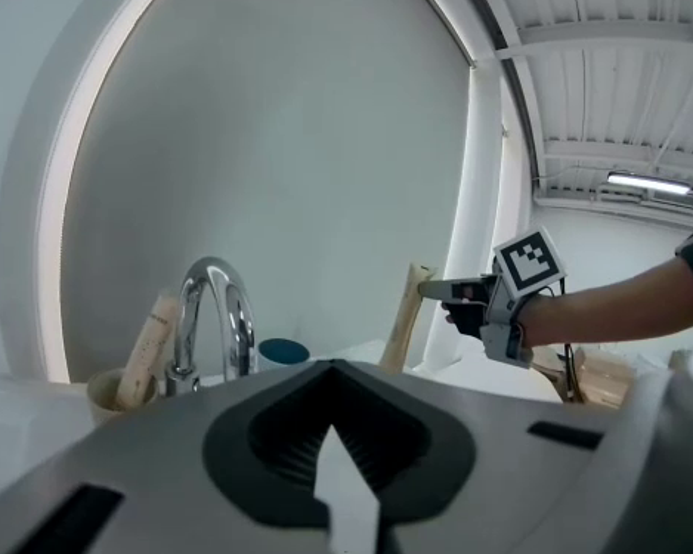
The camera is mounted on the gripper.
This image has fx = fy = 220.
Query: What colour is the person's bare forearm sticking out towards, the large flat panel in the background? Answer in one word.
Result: Grey
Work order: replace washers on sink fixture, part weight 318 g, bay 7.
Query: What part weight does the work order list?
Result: 318 g
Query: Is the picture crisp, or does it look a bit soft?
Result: It looks rather soft, with slightly blurred detail across much of the scene.
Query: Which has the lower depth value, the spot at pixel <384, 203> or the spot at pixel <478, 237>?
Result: the spot at pixel <384, 203>
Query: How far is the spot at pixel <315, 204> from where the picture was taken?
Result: 20.3 inches
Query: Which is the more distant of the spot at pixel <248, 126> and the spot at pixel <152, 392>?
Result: the spot at pixel <248, 126>
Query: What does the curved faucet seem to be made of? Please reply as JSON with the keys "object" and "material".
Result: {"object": "faucet", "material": "chrome-plated metal"}
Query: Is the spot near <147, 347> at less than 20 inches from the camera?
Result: yep
